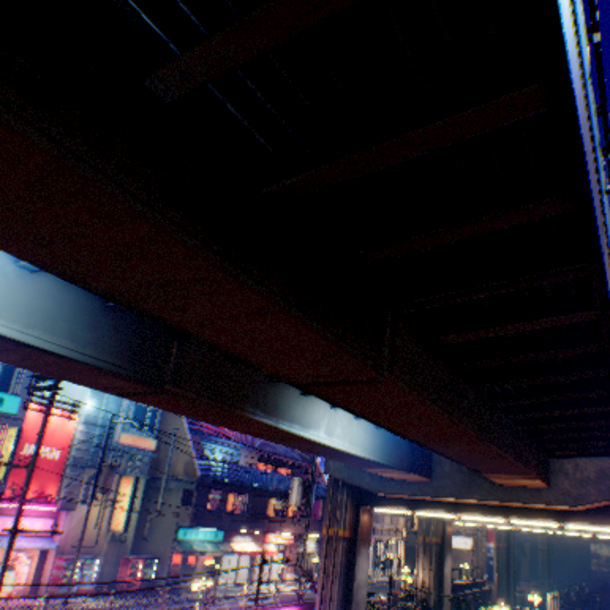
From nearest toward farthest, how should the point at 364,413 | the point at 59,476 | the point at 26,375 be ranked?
the point at 364,413, the point at 26,375, the point at 59,476

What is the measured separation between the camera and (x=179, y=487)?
1350 inches

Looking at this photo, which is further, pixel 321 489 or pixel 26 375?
pixel 321 489

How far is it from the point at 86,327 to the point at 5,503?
23044mm

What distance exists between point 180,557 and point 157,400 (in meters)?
25.1

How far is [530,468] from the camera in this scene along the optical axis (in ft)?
58.5

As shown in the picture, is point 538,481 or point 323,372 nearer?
point 323,372

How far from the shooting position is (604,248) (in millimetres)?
7894

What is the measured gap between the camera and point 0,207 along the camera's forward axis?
501 cm

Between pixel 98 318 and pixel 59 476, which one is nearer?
pixel 98 318

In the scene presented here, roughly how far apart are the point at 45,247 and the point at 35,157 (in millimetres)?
1660

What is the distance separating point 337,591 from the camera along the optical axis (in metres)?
24.4

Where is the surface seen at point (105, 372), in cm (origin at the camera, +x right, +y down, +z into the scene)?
(-403, 145, 1061)

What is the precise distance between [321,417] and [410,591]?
28185 millimetres

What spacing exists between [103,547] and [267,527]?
41.2 feet

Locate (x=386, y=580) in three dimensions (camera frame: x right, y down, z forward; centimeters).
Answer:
(893, 3014, 5154)

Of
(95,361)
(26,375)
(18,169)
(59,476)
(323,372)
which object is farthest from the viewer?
(59,476)

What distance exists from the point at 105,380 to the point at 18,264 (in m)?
3.12

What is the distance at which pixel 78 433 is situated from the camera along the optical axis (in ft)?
99.6

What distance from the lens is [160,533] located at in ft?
110

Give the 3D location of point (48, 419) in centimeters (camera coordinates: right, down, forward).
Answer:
(-872, 406, 1784)

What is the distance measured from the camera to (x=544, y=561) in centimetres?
6995

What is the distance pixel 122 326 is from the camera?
35.7 feet
